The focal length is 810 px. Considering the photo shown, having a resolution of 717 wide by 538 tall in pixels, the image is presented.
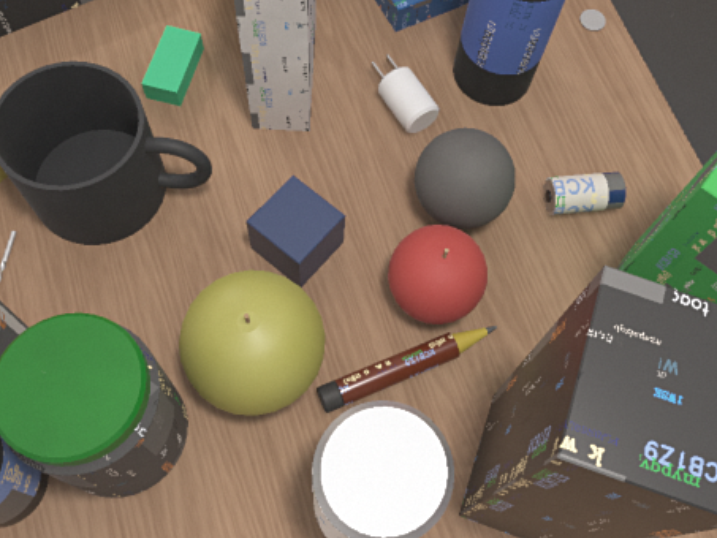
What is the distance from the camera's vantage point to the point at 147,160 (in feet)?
1.658

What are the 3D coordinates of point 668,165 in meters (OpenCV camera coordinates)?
(0.226, -0.075, 0.584)

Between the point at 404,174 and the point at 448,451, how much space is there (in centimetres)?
24.2

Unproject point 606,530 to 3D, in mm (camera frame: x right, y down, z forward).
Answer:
(113, 119, 371)

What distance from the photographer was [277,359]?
44.5cm

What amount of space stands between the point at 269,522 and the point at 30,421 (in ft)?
0.532

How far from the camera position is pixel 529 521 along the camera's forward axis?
1.376 feet

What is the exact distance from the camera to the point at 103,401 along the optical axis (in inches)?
15.11

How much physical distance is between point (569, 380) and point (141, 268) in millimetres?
322

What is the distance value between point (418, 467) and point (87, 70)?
12.40 inches

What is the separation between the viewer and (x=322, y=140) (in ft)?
1.898

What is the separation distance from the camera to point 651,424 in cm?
28.8

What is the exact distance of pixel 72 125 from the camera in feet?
1.822

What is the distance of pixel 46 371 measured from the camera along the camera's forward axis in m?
0.388

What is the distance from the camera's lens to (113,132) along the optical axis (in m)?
0.569

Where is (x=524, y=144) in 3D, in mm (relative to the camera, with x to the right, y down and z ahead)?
(121, -90, 585)
